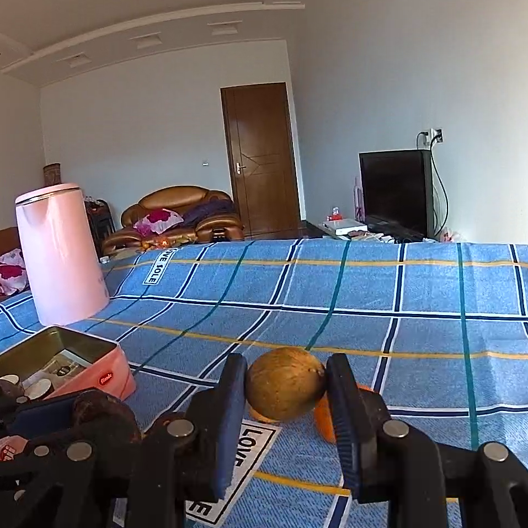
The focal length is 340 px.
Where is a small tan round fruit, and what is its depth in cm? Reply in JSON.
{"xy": [287, 379], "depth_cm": 10.8}
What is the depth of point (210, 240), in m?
3.365
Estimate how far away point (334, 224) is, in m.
2.415
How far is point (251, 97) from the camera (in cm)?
410.1
